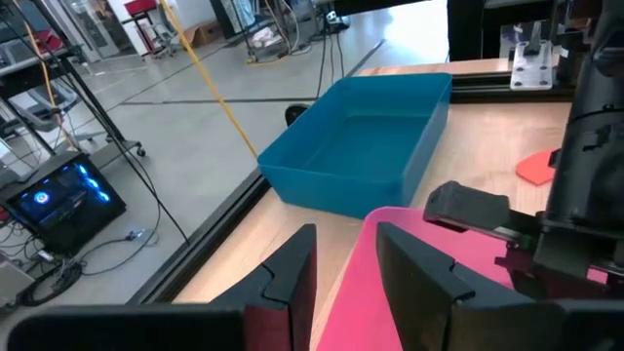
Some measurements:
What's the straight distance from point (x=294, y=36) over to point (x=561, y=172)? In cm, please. 477.5 centimetres
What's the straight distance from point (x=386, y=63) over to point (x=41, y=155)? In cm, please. 341.9 centimetres
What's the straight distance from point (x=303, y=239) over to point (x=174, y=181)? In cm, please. 257.1 centimetres
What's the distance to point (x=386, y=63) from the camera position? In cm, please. 302.6 centimetres
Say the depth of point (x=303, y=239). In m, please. 0.090 metres
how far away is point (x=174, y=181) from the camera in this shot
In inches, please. 95.4 inches
